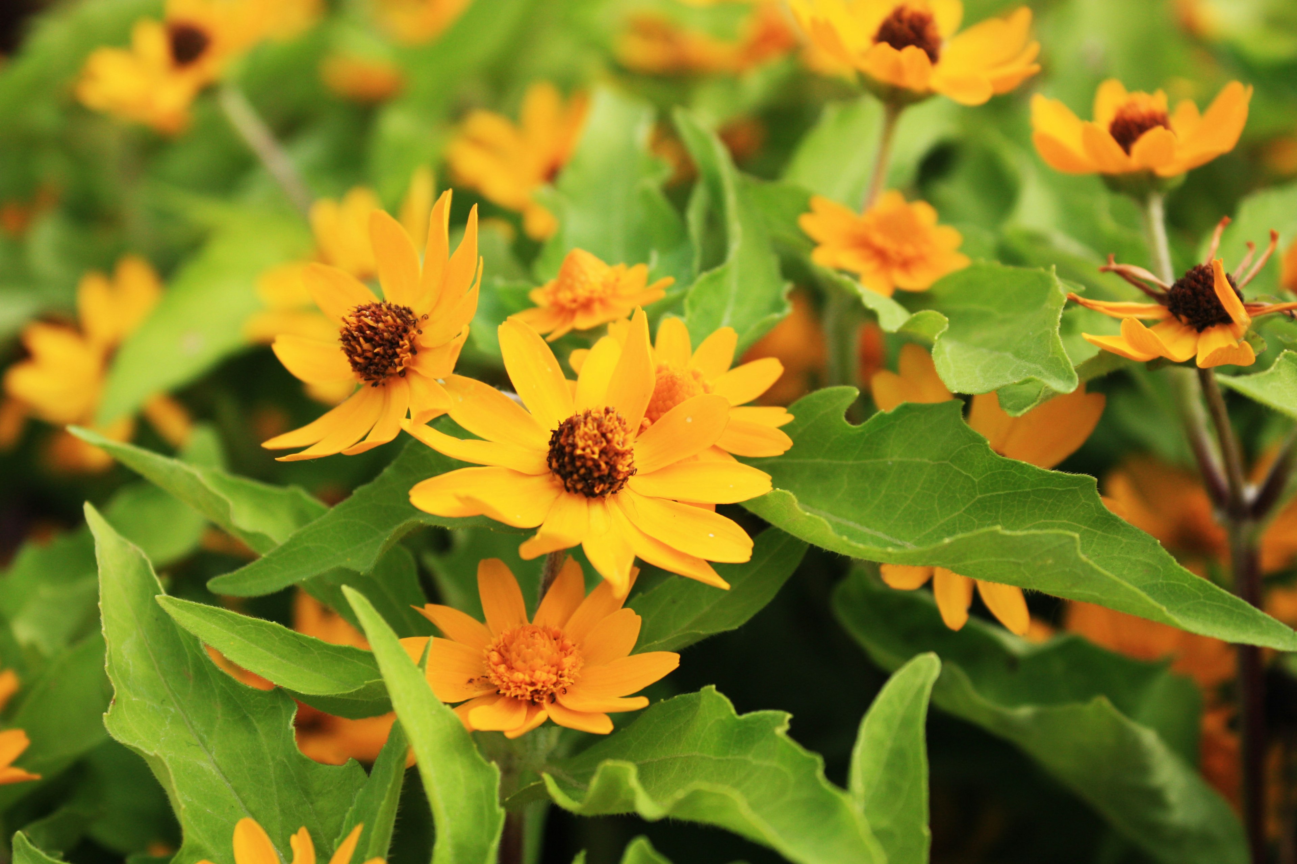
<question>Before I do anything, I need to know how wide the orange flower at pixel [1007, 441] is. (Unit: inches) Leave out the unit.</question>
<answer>0.9</answer>
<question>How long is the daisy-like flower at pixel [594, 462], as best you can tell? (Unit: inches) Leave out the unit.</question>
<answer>1.2</answer>
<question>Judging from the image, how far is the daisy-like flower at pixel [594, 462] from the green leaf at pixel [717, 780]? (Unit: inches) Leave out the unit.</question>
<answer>1.1</answer>
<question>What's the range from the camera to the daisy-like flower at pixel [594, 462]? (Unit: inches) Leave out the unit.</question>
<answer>4.9</answer>
